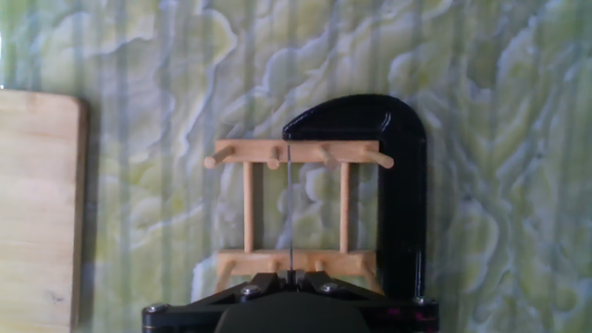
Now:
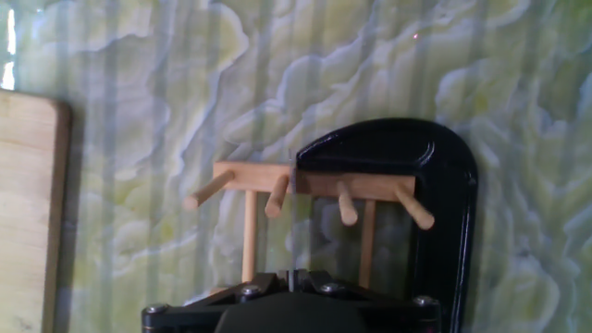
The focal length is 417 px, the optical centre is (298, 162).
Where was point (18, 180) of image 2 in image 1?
[45, 168]
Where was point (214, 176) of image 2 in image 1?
[216, 150]
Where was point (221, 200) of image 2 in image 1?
[222, 173]
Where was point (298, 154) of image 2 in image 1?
[284, 128]
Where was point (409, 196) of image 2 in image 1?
[375, 152]
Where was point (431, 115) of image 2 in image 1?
[386, 90]
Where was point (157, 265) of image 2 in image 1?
[170, 234]
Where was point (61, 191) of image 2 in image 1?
[83, 175]
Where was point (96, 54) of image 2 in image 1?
[108, 55]
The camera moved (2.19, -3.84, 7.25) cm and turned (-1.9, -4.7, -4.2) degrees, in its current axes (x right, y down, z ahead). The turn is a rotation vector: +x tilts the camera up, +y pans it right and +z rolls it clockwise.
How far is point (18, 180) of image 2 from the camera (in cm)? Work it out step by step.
Match in image 1: (45, 168)
Lens distortion: small
Corrected for the turn = (45, 168) rotated by (1.9, 4.7, 4.2) degrees = (90, 138)
Parallax in x = 90 − 18 = 72 px
Pixels from centre = 90 − 298 = -208 px
Depth = (focal length × move right − pixels from centre × move ahead) ÷ parallax = (417 × 2.19 − (-208) × 7.25) ÷ 72 = (913.23 − (-1508)) ÷ 72 = 2421.23 ÷ 72 = 33.6 cm
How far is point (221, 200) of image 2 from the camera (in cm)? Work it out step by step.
Match in image 1: (222, 173)
Lens distortion: small
Corrected for the turn = (222, 173) rotated by (1.9, 4.7, 4.2) degrees = (257, 155)
Parallax in y = 155 − 200 = -45 px
Pixels from centre = 155 − 162 = -7 px
Depth = (focal length × move down − pixels from centre × move ahead) ÷ parallax = (417 × (-3.84) − (-7) × 7.25) ÷ (-45) = (-1601.28 − (-50.75)) ÷ (-45) = -1550.53 ÷ (-45) = 34.5 cm
